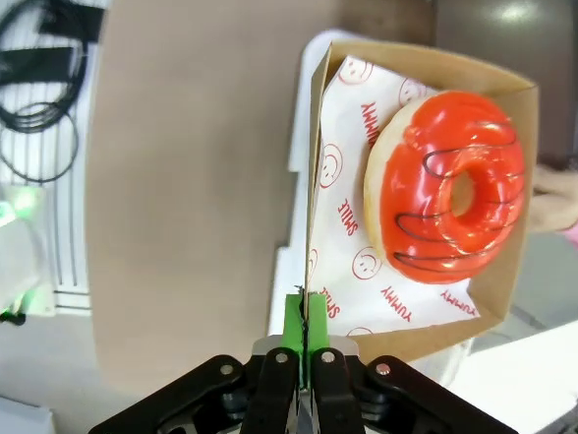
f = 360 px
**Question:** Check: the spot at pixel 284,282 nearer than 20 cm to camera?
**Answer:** No

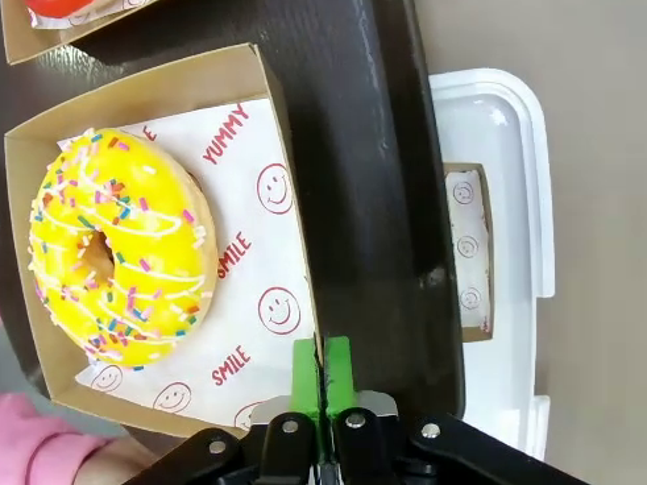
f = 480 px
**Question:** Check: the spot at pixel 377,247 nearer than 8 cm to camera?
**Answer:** No

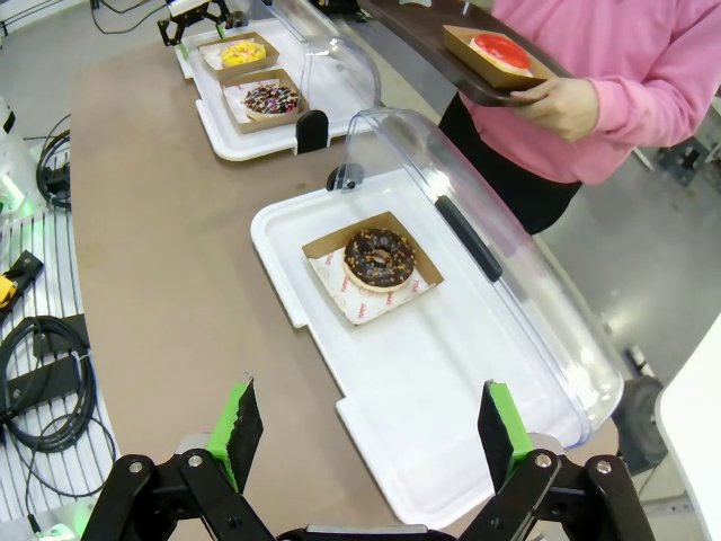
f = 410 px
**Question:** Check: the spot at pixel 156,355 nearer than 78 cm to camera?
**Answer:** Yes

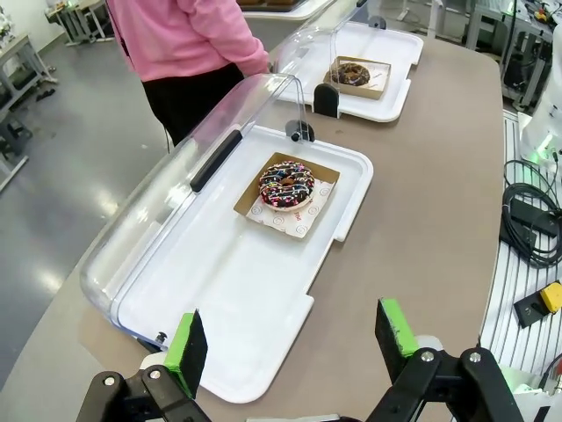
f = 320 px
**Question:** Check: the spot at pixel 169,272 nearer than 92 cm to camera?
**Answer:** Yes

